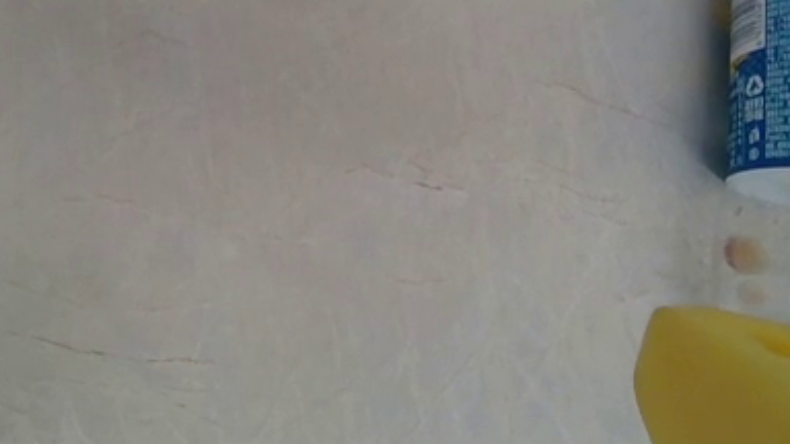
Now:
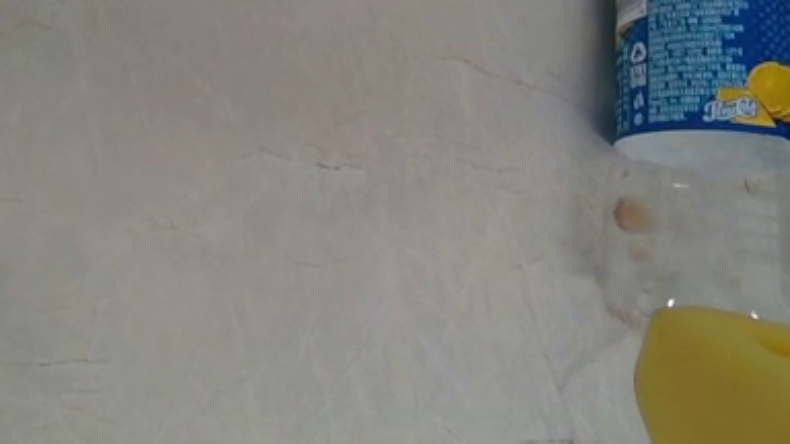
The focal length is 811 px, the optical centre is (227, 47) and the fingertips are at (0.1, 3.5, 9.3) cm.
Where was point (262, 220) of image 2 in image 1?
[363, 236]
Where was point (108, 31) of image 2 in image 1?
[221, 44]
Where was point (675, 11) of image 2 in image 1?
out of view
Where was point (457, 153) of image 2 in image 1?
[560, 179]
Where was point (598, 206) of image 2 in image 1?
[707, 243]
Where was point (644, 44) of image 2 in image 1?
[762, 77]
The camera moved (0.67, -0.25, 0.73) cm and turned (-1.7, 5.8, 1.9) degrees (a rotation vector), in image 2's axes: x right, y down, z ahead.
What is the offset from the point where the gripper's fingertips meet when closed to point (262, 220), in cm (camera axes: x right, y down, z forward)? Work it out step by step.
Same point in image 1: (363, 236)
Lens distortion: small
Corrected for the turn = (363, 236) rotated by (1.7, -5.8, -1.9) degrees = (285, 206)
Shift in x = 285 - 262 = 23 px
Pixels from centre = 285 - 227 = 58 px
Depth = (focal length * move right - pixels from centre * move ahead) / shift = (811 * 0.67 - 58 * 0.73) / 23 = (543.37 - 42.34) / 23 = 501.03 / 23 = 21.8 cm
Right of the camera = (x - centre x) * depth / focal length = (262 - 227) * 21.8 / 811 = 0.9 cm
Down from the camera = (y - centre y) * depth / focal length = (220 - 47) * 21.8 / 811 = 4.7 cm
Offset = (right, down, depth) - fingertips = (0.9, 4.7, 21.8) - (0.1, 3.5, 9.3) = (0.8, 1.2, 12.5) cm
Is that point where the fingertips would close? no
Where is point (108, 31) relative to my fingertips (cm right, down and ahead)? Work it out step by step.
Same point in image 1: (221, 44)
Lens distortion: small
Corrected for the turn = (221, 44) rotated by (1.7, -5.8, -1.9) degrees = (138, 21)
Shift in x = 138 - 108 = 30 px
Pixels from centre = 138 - 227 = -89 px
Depth = (focal length * move right - pixels from centre * move ahead) / shift = (811 * 0.67 - (-89) * 0.73) / 30 = (543.37 - (-64.97)) / 30 = 608.34 / 30 = 20.3 cm
Right of the camera = (x - centre x) * depth / focal length = (108 - 227) * 20.3 / 811 = -3.0 cm
Down from the camera = (y - centre y) * depth / focal length = (31 - 47) * 20.3 / 811 = -0.4 cm
Offset = (right, down, depth) - fingertips = (-3.0, -0.4, 20.3) - (0.1, 3.5, 9.3) = (-3.1, -3.9, 11.0) cm
Is that point where the fingertips would close? no
